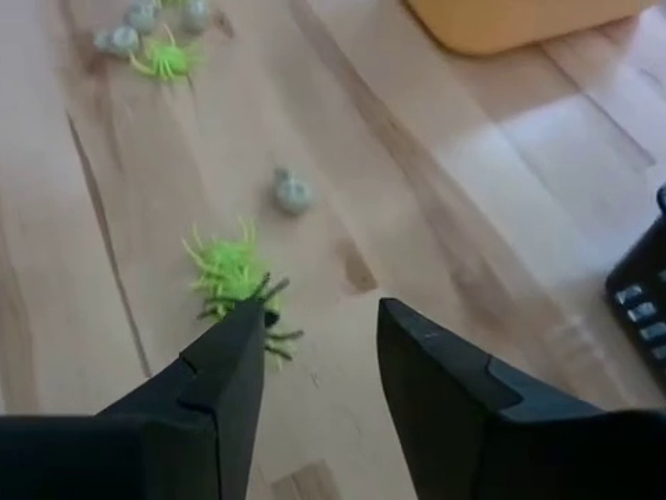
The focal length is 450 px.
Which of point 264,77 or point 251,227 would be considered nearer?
point 251,227

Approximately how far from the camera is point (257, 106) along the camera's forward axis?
0.199 metres

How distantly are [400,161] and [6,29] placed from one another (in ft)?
0.650

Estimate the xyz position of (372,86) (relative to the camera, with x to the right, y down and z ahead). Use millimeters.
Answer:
(18, -76, 213)

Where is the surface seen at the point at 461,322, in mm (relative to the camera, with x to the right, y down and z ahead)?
(45, 26, 167)

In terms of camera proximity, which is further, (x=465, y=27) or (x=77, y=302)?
(x=465, y=27)

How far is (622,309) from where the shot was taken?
0.561 ft

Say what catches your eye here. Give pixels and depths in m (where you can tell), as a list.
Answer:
- black spider [272,318]
- yellow-green spider [224,267]: 0.161 m

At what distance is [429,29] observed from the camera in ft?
0.751

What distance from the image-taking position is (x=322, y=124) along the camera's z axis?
0.653 ft

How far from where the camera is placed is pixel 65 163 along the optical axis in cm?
17.3

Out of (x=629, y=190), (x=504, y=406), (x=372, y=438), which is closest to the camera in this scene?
(x=504, y=406)

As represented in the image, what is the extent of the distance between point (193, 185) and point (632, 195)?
0.185 metres

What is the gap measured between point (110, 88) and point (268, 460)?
0.169m

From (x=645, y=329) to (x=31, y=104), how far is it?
255 mm

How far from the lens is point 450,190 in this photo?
0.192 meters

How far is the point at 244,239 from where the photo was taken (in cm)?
16.9

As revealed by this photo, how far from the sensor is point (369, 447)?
144 mm
